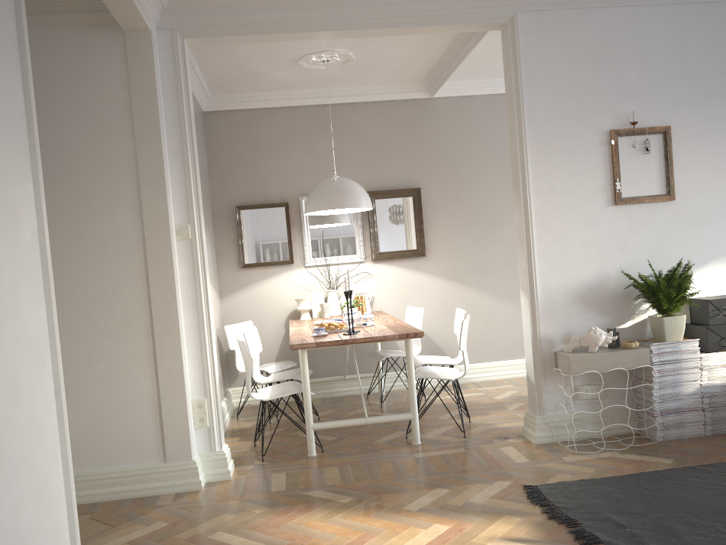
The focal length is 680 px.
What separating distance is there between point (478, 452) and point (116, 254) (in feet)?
8.00

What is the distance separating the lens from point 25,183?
174cm

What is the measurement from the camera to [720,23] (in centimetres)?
434

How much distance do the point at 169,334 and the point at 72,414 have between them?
70 cm

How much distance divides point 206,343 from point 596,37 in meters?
3.04

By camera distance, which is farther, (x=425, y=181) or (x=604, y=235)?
(x=425, y=181)

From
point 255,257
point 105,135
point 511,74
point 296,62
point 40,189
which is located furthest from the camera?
point 255,257

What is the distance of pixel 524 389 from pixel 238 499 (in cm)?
303

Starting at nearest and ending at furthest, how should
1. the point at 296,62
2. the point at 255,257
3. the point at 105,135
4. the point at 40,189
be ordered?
the point at 40,189 → the point at 105,135 → the point at 296,62 → the point at 255,257

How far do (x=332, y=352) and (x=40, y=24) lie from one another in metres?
3.58

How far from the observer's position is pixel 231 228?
612cm

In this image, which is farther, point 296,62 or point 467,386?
point 467,386

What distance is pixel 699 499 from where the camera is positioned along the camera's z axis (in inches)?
122

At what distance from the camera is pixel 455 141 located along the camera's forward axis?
633cm

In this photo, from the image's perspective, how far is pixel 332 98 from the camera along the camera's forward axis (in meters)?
6.16

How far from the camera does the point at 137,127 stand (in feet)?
12.5

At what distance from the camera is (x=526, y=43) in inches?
166

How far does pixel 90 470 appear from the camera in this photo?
3820 mm

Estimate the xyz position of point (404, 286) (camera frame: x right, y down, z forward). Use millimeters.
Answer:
(387, 128, 6296)

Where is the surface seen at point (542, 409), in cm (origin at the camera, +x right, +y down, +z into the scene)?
(113, 86, 423)

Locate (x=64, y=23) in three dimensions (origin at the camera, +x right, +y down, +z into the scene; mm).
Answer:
(-1649, -1376, 3767)

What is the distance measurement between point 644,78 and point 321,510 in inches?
128

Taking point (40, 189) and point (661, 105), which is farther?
point (661, 105)
